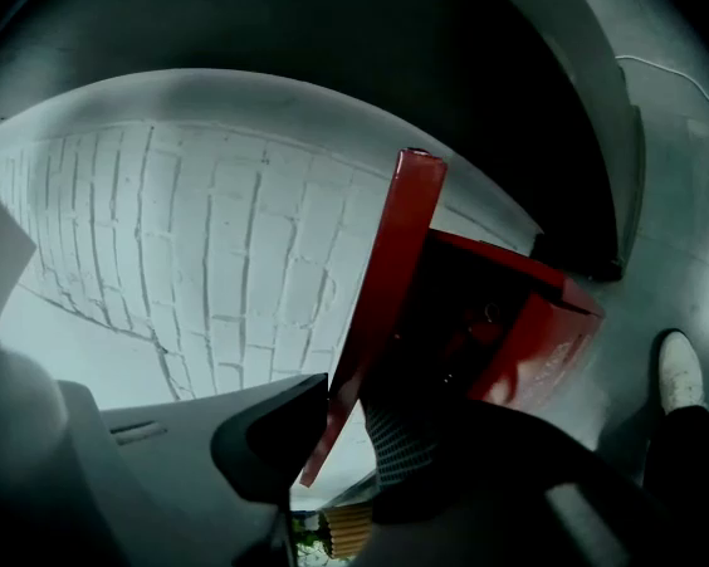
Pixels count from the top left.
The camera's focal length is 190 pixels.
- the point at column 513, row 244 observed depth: 0.358 meters.
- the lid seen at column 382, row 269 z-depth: 0.077 meters.
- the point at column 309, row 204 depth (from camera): 0.246 meters.
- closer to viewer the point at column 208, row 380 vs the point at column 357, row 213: The point at column 357, row 213.
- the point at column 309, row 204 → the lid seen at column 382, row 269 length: 0.211 meters.
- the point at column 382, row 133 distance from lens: 0.215 meters.
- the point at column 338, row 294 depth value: 0.320 meters.
